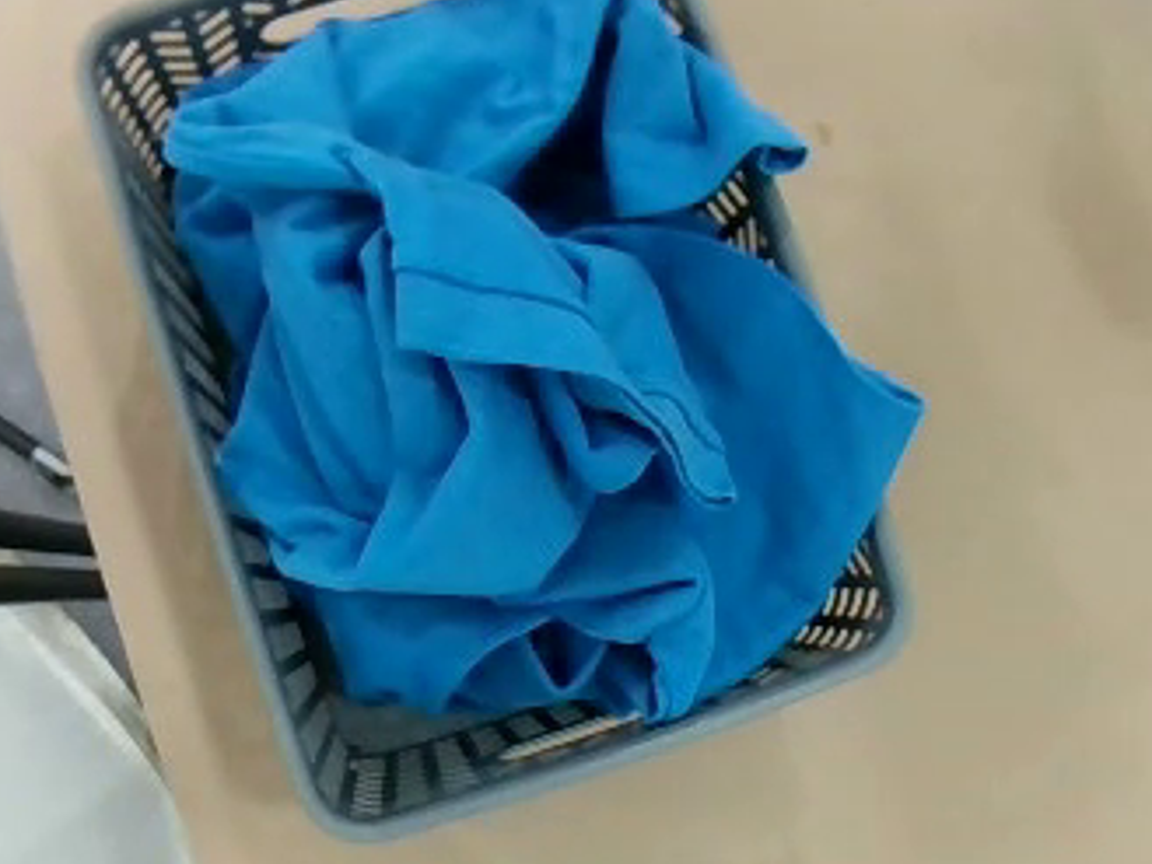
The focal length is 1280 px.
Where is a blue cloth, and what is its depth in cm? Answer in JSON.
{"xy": [554, 452], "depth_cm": 38.1}
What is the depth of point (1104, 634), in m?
0.558
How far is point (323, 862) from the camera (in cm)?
54.5
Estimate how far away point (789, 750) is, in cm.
55.2
